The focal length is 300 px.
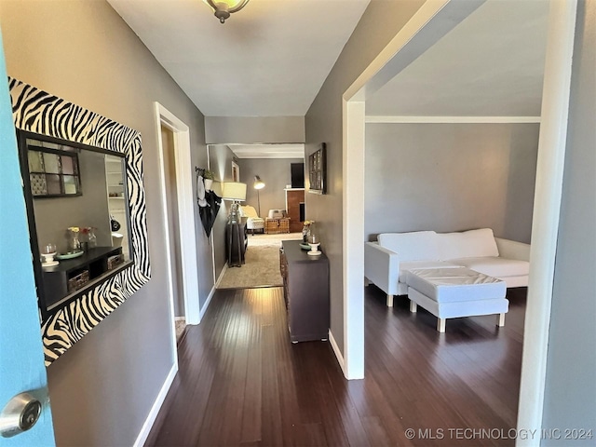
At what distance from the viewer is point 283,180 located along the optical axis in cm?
964

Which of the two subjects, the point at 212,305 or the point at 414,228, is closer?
the point at 212,305

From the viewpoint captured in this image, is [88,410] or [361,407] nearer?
[88,410]

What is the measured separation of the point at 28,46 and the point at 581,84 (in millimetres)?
1547

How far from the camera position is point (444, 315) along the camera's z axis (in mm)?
3006

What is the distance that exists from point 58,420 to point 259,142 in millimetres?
3511

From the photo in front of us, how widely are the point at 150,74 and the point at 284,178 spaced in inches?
298

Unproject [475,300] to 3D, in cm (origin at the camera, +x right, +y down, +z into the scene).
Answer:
(177, 77, 301)

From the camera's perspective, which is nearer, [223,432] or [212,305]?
[223,432]

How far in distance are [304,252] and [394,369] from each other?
1.33 meters

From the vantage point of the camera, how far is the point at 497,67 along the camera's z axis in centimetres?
252

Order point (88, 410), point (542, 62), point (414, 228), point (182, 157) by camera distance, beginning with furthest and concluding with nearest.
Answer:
1. point (414, 228)
2. point (182, 157)
3. point (542, 62)
4. point (88, 410)

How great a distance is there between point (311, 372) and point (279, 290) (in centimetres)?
199

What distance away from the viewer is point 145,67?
2.01m

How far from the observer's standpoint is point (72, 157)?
1.14m

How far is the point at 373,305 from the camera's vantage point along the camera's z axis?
3.80 meters

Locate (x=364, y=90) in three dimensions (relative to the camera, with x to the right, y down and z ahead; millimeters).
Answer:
(401, -800, 1819)

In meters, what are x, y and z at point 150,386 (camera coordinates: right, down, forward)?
(-0.94, 1.04, 1.92)

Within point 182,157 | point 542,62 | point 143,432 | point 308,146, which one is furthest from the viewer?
point 308,146

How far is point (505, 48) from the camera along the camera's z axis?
2.17m

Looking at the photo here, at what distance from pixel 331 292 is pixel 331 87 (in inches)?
70.8

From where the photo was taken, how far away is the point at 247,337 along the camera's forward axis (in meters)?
2.98

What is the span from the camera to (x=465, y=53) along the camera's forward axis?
2.22 meters
